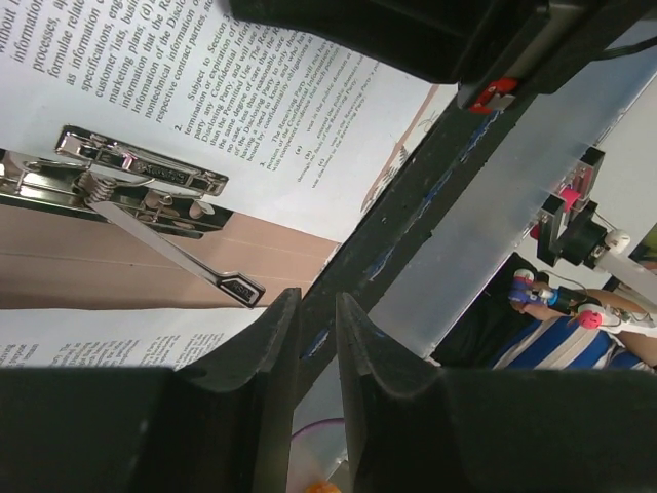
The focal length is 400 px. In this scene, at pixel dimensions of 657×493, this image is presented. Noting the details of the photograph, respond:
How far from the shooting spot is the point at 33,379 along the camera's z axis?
3.3 cm

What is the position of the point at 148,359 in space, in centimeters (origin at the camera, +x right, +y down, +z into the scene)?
(-9.5, 6.1, 22.2)

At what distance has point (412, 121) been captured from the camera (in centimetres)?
26.4

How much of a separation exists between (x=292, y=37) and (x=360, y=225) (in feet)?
0.523

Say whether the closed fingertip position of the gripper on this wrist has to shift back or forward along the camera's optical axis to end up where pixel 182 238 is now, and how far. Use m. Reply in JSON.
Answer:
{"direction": "forward", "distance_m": 0.039}

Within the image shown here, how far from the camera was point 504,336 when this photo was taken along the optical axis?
1105 mm

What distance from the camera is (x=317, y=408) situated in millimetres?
486

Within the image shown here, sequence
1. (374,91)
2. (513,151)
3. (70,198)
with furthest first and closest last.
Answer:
(513,151) > (374,91) > (70,198)

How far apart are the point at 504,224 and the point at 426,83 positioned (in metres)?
0.410

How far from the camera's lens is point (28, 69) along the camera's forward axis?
11.3cm

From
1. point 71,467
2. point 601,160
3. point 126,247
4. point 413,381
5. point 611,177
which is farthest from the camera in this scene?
point 611,177

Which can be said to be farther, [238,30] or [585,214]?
[585,214]

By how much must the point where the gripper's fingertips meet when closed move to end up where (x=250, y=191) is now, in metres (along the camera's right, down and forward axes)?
(-0.033, -0.047, 0.051)

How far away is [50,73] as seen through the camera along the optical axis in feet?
0.383

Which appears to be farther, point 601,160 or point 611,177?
point 611,177

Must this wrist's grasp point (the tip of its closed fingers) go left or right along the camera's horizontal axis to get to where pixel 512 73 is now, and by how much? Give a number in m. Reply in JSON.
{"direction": "right", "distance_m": 0.057}

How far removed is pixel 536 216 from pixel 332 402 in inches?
19.65

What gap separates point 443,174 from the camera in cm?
34.8

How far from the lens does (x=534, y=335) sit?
1045 mm

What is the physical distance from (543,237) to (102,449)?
980 millimetres

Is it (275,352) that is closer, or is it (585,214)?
(275,352)

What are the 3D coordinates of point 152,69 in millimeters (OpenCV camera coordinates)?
(-57, -61, 135)

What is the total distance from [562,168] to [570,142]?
7.1 cm

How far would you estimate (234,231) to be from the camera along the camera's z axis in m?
0.210

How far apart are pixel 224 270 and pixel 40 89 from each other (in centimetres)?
12.4

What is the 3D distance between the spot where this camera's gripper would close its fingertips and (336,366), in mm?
313

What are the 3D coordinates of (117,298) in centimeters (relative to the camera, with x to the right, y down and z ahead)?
(-9.3, 2.2, 18.2)
